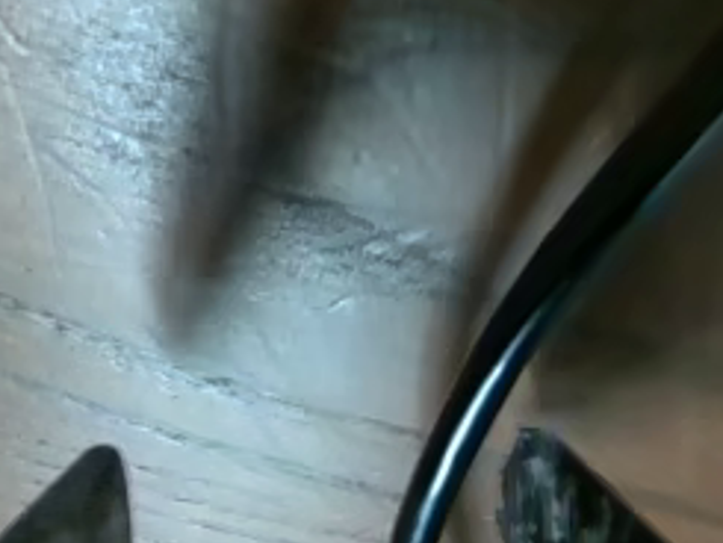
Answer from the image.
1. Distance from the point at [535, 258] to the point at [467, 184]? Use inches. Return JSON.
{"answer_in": 0.3}
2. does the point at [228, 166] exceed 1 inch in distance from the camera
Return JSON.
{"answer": true}
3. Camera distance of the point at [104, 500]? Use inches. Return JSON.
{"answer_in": 3.3}
